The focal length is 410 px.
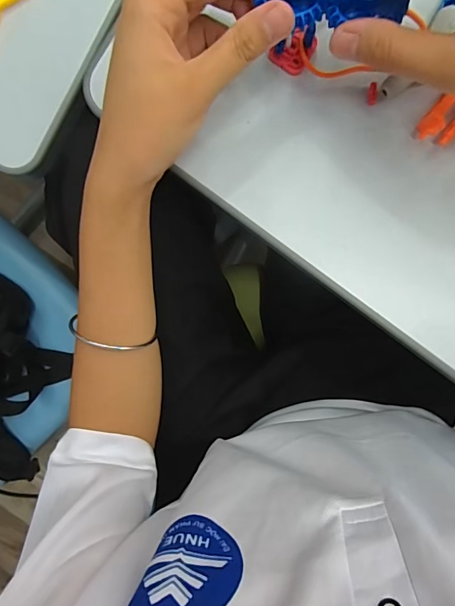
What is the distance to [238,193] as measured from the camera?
280 millimetres

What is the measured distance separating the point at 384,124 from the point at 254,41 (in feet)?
0.348

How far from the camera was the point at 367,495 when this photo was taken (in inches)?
9.83

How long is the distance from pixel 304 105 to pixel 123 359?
0.707 ft

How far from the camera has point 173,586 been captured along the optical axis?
0.204 m

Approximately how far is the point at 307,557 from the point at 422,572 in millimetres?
56

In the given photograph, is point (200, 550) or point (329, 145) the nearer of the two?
point (200, 550)

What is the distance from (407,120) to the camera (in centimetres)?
27.0

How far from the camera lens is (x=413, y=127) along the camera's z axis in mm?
270

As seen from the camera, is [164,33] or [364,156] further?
[364,156]

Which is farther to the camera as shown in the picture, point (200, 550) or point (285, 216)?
point (285, 216)

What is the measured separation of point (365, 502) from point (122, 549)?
0.497 ft

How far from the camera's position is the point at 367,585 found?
200 millimetres

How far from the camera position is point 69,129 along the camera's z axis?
11.64 inches

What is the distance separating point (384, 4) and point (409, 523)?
0.264 meters

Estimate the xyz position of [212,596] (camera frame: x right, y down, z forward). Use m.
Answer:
(-0.008, 0.147, 0.201)

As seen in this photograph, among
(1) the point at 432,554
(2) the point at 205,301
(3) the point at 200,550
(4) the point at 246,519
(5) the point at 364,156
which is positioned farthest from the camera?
(2) the point at 205,301

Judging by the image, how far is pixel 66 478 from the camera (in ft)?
0.993

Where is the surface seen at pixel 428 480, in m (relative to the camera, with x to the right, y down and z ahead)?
(0.126, 0.112, 0.257)

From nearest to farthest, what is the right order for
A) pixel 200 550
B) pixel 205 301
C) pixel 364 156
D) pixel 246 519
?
1. pixel 200 550
2. pixel 246 519
3. pixel 364 156
4. pixel 205 301

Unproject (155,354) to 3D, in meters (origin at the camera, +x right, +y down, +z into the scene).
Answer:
(-0.058, 0.041, 0.327)

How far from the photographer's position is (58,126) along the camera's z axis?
0.942 feet

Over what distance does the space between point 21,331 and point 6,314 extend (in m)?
0.036
